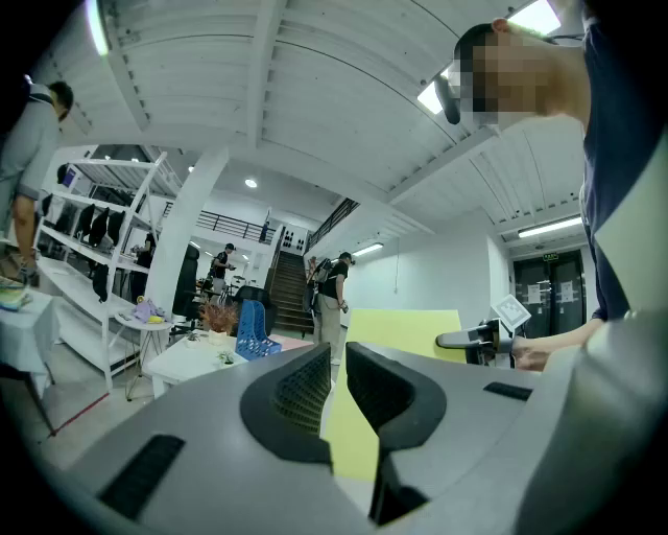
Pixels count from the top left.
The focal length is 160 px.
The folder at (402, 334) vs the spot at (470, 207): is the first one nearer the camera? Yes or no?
yes
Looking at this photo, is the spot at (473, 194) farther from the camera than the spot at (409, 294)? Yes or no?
no
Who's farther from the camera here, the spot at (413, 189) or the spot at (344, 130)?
spot at (413, 189)
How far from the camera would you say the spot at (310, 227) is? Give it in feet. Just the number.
27.2
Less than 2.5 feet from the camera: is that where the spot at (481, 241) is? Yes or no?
no
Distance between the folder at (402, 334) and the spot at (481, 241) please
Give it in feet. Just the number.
8.6
